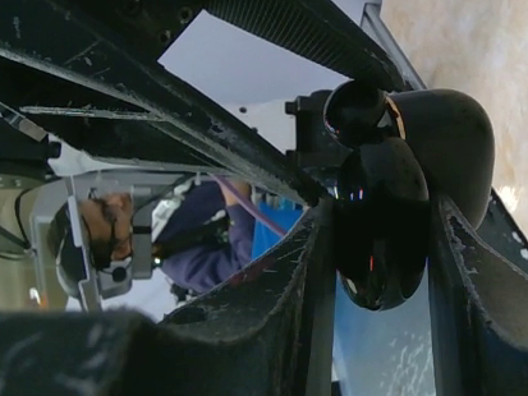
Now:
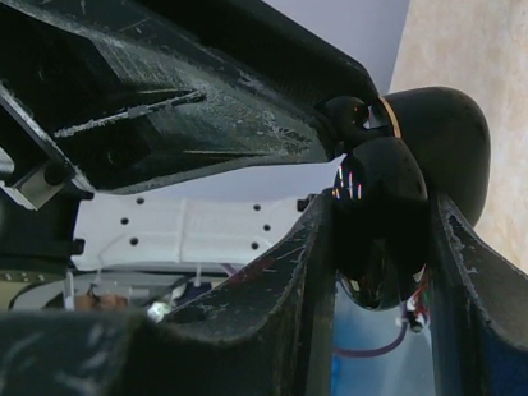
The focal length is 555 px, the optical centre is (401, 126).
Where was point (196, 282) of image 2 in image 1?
[197, 181]
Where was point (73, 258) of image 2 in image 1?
[50, 162]
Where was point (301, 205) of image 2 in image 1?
[288, 110]
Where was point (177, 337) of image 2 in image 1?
on the gripper
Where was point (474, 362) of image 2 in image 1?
on the gripper
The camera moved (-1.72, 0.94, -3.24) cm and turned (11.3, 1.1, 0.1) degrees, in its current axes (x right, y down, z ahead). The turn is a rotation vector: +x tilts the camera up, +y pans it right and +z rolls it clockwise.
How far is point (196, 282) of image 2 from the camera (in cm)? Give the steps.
Same point in image 1: (197, 181)
Lens distortion: small
Without the rotation = (197, 181) rotated by (-11.3, -1.1, -0.1) degrees = (176, 297)
Shift in x = 176 - 196 = -20 px
Pixels from centre = 176 - 401 = -225 px
Depth = (focal length · move right - pixels from centre · move ahead) / shift = (555 · (-1.72) - (-225) · (-3.24)) / (-20) = (-954.6 - 729) / (-20) = -1683.6 / (-20) = 84.2 cm
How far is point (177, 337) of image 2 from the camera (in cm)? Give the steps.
Same point in image 1: it moves with the camera, so can't triangulate
Depth ≈ 4.1 cm
